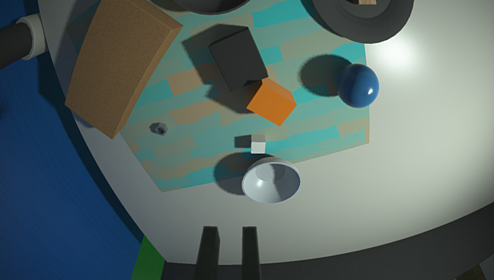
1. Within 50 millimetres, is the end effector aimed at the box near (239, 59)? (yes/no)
yes
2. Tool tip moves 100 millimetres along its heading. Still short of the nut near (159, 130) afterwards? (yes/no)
yes
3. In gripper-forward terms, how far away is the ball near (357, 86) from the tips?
199 millimetres from the fingertips.
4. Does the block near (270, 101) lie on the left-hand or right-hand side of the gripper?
Right, that's it.
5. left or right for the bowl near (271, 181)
That's right.
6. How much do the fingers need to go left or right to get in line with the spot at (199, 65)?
About 63 millimetres left.
